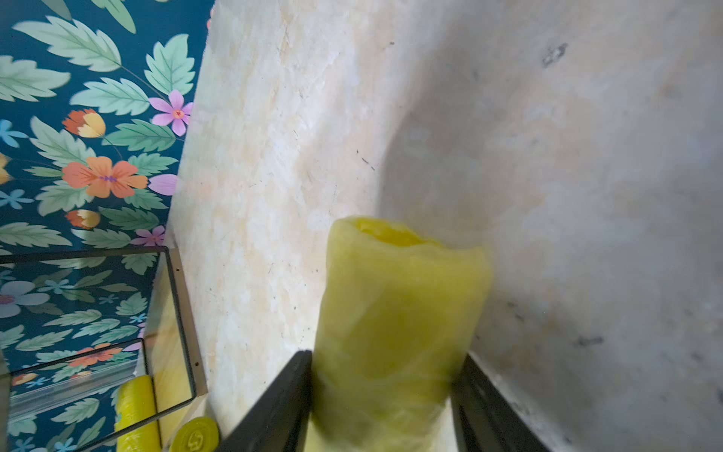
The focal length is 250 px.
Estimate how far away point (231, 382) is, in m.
0.26
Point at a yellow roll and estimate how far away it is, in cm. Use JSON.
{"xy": [390, 415], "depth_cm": 7.9}
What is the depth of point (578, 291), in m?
0.08
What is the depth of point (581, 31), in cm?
7.9
